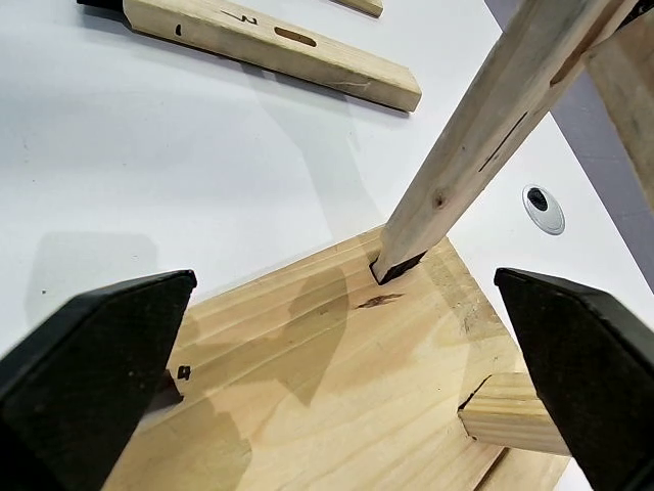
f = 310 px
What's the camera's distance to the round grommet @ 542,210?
0.327m
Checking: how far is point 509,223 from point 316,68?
0.220m
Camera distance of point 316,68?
0.244m
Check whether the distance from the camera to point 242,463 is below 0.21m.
yep
